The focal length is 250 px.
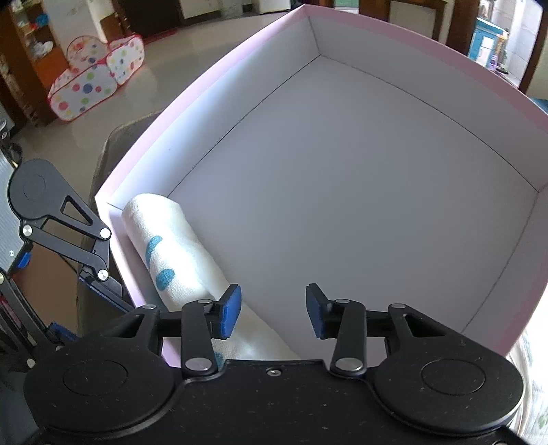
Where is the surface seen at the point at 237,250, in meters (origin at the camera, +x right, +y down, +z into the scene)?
(-0.036, 0.023, 0.243)

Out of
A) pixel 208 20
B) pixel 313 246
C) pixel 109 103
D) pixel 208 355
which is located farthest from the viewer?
pixel 208 20

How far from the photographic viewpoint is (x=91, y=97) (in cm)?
211.3

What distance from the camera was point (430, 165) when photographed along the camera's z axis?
0.659 ft

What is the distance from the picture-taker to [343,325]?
7.9 cm

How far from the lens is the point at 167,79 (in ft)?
7.457

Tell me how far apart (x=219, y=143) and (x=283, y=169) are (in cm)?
10.2

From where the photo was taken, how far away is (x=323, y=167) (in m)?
0.240

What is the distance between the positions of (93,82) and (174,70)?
98.5 cm

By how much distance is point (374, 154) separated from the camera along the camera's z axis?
8.90 inches

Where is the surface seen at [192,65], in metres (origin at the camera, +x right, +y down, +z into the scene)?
(-0.931, -1.829, 2.362)

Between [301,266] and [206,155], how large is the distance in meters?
0.187

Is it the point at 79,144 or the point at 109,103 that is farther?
the point at 109,103

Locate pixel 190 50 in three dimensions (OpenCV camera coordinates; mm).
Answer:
(-1109, -2334, 2647)

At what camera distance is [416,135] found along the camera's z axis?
0.215 m

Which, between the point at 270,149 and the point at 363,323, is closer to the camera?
the point at 363,323

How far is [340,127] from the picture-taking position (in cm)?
24.8

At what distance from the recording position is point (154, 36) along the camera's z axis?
3.228m

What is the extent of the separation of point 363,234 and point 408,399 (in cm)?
17.8

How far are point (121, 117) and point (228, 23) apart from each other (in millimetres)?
2694

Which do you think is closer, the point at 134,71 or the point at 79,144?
the point at 79,144

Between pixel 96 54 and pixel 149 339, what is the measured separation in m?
4.404

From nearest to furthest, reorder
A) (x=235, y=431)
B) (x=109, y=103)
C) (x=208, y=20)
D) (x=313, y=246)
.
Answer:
(x=235, y=431), (x=313, y=246), (x=109, y=103), (x=208, y=20)
